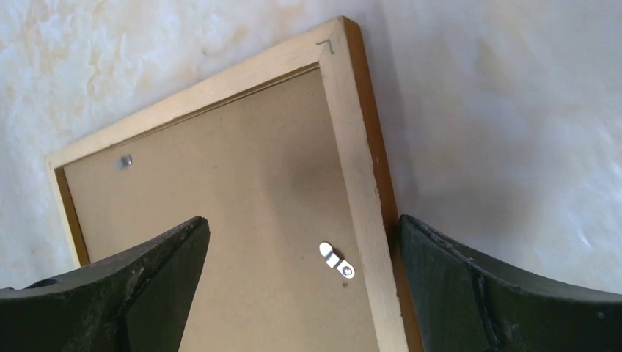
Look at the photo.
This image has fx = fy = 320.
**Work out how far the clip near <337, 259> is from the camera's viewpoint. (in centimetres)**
16.8 centimetres

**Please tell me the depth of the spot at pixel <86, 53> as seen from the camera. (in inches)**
10.8 inches

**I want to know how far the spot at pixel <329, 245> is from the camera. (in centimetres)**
17.0 centimetres

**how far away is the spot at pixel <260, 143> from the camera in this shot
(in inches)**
7.0 inches

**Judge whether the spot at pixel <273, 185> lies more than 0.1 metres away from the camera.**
Yes

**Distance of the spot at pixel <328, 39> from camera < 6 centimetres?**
No

